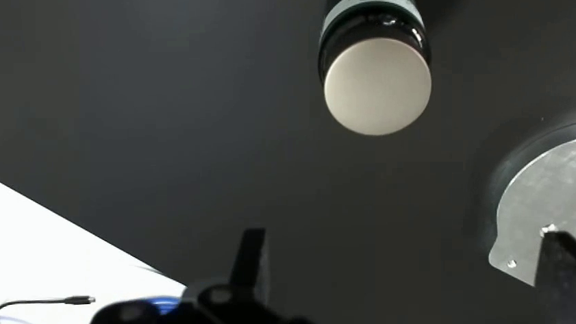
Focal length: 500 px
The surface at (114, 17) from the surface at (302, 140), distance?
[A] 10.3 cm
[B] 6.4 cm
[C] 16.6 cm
C
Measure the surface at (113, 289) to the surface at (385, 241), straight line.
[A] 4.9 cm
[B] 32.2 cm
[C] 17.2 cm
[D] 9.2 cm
B
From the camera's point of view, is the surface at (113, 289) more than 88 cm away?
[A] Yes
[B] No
B
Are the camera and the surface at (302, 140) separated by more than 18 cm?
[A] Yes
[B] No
A
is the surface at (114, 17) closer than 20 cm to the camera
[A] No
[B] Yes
A
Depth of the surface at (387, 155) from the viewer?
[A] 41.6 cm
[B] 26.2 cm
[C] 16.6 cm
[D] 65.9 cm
A
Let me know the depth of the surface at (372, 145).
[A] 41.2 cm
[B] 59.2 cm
A
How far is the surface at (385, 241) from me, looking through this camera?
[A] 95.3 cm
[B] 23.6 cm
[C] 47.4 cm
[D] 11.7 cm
C
